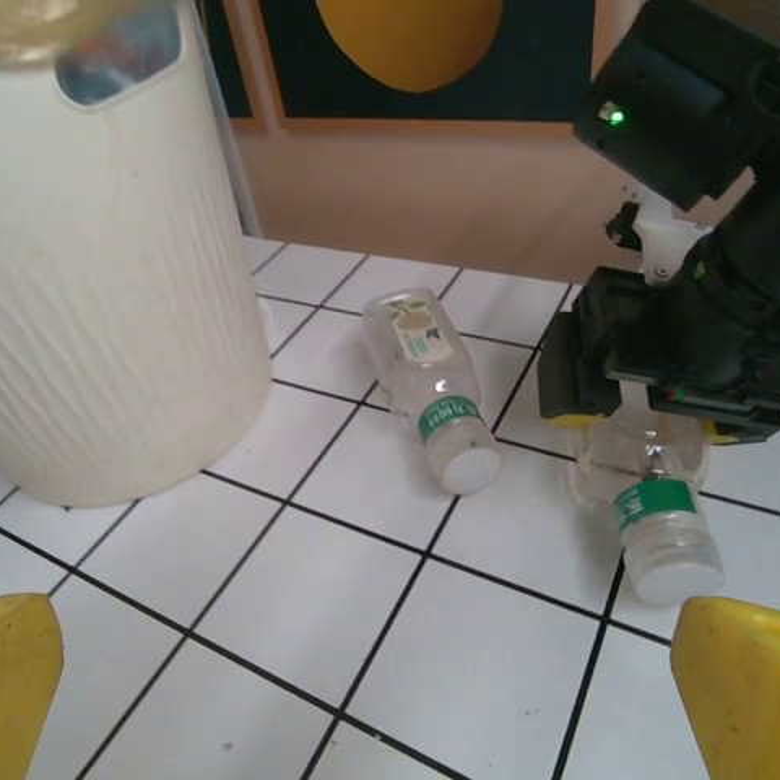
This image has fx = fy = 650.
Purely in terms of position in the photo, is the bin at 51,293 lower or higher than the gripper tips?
higher
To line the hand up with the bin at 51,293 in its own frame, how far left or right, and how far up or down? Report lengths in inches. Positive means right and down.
(-6.2, 1.0)
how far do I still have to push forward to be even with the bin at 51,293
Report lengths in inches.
9.5
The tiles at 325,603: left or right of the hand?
left
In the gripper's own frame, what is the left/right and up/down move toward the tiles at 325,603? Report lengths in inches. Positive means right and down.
(-0.8, 7.5)
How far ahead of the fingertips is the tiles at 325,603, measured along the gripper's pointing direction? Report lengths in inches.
7.9
